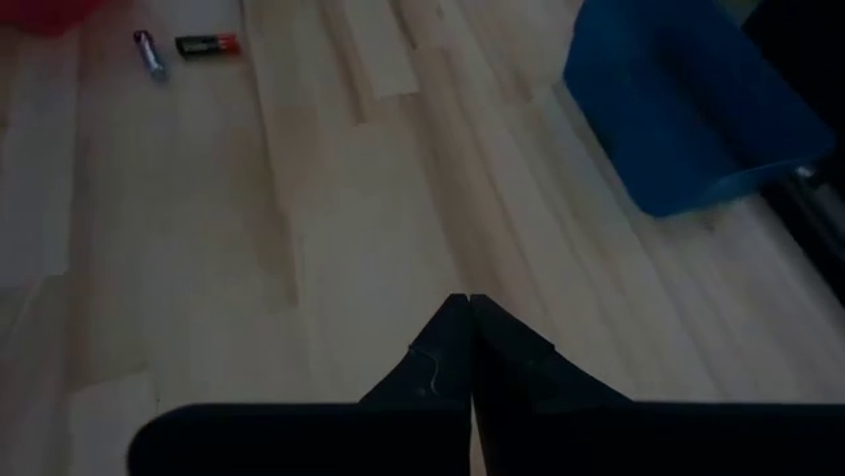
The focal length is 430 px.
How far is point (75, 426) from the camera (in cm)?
24.0
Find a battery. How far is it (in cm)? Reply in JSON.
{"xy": [209, 45], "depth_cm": 36.3}
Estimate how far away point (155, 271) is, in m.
0.284
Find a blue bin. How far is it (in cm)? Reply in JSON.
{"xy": [705, 126], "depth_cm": 38.2}
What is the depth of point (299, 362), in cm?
26.7
